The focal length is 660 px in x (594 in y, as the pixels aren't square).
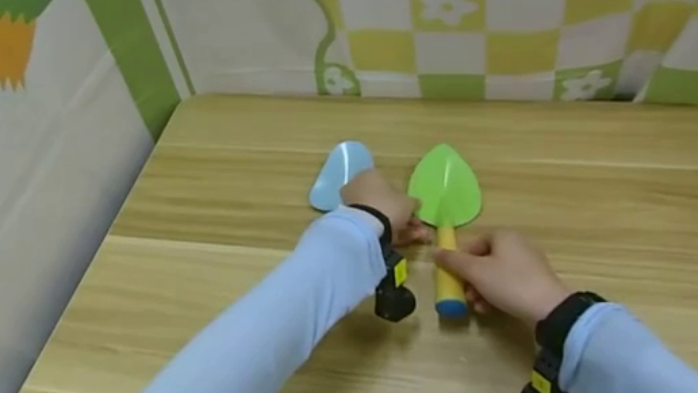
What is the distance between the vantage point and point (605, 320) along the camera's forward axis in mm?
459

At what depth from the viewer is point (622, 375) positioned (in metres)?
0.445

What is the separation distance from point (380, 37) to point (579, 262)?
1.020 ft

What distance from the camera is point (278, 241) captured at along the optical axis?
0.664m

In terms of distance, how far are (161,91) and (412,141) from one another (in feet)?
1.020

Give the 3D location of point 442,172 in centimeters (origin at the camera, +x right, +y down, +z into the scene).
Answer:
(9.2, -2.7, 66.7)

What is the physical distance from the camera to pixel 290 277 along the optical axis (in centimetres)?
47.5

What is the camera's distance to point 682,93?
0.713m

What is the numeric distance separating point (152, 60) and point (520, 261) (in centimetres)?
48.4

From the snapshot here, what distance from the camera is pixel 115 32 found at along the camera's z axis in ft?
2.268

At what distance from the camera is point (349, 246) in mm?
502

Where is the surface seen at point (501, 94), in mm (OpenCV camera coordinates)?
(174, -130, 757)

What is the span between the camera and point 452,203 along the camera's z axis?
25.84 inches

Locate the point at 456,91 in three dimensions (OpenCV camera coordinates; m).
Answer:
(0.123, -0.134, 0.758)

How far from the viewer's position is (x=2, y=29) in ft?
1.778
